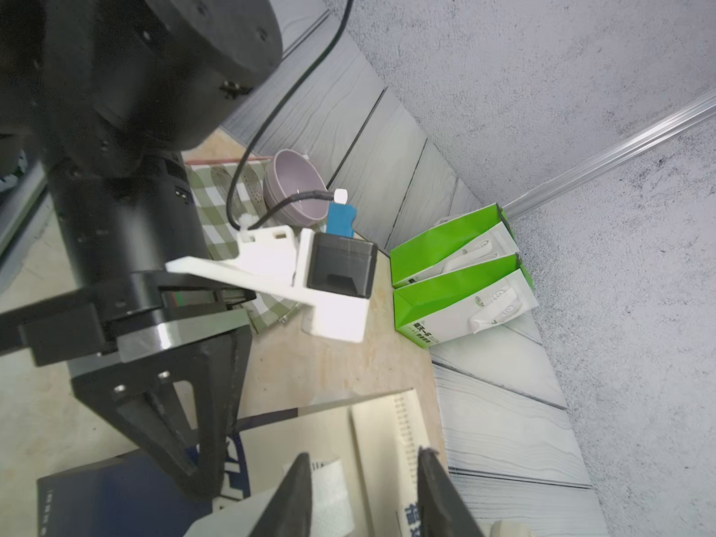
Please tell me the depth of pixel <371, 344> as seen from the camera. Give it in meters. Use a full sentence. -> Seen from the camera, pixel <371, 344> lies at a depth of 0.555 meters.
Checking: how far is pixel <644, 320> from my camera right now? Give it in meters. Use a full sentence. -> From the lens, pixel <644, 320> is about 0.510 meters away.
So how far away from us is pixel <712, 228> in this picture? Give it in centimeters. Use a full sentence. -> In camera coordinates, pixel <712, 228> has a depth of 49.5 centimeters.
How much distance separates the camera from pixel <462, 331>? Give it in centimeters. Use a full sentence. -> Pixel <462, 331> appears at a camera distance of 62.0 centimeters.
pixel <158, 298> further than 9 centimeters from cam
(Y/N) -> Y
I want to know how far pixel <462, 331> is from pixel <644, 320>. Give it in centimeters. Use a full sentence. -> Measured point to point, pixel <462, 331> and pixel <644, 320> are 31.1 centimeters apart.
